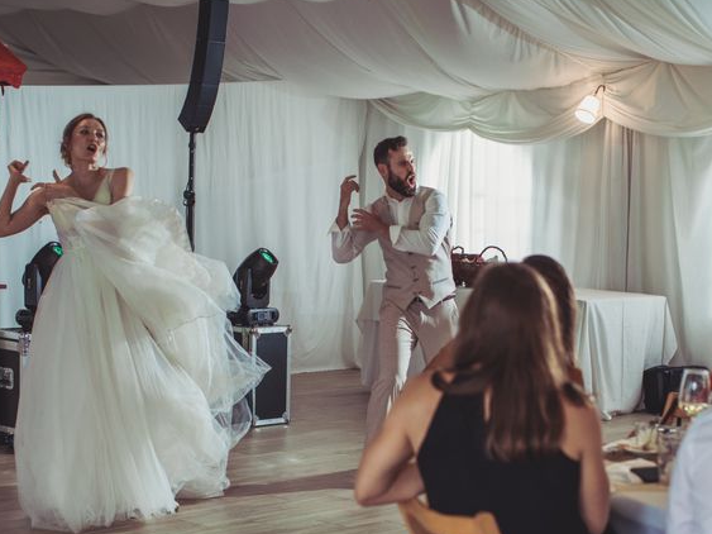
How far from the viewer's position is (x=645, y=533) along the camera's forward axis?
2399 mm

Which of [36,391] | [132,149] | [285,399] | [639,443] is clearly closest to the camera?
[639,443]

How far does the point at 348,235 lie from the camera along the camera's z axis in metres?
5.67

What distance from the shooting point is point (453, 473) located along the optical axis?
2271 mm

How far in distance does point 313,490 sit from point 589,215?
419cm

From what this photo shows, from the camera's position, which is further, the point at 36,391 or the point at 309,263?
the point at 309,263

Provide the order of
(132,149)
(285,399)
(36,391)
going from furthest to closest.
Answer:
(132,149)
(285,399)
(36,391)

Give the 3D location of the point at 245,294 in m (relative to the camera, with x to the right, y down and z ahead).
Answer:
(-0.70, 0.17, 7.26)

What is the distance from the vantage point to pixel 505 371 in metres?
2.20

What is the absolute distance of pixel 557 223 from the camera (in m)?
9.10

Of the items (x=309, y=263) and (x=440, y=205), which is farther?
(x=309, y=263)

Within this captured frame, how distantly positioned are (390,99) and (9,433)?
4.84 m

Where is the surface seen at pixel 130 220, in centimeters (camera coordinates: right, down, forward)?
(-101, -21, 511)

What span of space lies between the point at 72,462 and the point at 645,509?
3.00m

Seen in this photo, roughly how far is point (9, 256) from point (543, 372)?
6.61 m

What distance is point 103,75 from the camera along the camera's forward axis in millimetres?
9241

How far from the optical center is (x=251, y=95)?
9.67m

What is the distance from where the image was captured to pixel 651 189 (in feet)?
27.4

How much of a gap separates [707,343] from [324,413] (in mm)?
2738

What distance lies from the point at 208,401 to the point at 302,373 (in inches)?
181

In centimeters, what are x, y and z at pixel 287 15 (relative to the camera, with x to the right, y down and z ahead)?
(-46, -169, 765)

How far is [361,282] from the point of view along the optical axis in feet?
34.5

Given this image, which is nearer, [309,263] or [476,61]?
[476,61]
